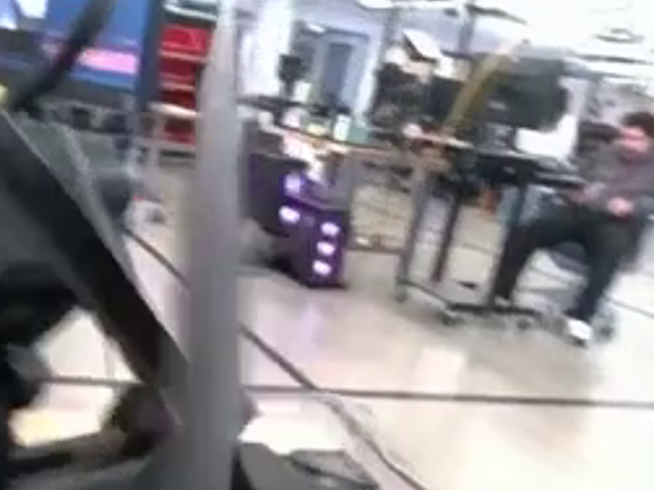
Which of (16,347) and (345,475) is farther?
(345,475)

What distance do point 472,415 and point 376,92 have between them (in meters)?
2.466

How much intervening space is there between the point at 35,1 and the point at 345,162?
14.260 ft

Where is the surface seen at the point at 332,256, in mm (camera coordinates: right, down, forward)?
(12, 74, 5152)

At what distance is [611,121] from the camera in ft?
19.094

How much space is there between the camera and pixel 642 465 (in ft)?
12.142

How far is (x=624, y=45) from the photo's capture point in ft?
19.341

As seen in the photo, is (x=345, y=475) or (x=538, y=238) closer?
(x=345, y=475)

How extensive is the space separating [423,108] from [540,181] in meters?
0.817

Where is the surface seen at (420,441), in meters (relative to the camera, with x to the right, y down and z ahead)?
(0.349, 0.759, 3.362)

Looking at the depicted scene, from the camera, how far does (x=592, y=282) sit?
5364 millimetres

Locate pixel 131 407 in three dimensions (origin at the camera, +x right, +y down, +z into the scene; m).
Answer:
(-0.046, 0.039, 0.196)

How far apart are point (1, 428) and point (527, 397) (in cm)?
419.9

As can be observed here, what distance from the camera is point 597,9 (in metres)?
5.829

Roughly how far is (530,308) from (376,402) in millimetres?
2199

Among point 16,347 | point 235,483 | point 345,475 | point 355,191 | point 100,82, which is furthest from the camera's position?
point 355,191

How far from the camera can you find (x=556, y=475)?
334.8cm

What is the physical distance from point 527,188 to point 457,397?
5.986 ft

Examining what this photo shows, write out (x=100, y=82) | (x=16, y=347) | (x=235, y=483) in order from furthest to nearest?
(x=100, y=82)
(x=16, y=347)
(x=235, y=483)

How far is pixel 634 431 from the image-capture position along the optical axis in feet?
13.449

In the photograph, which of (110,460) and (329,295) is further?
(329,295)

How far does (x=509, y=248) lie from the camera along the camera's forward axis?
5.357 meters

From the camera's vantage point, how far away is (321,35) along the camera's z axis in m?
5.486
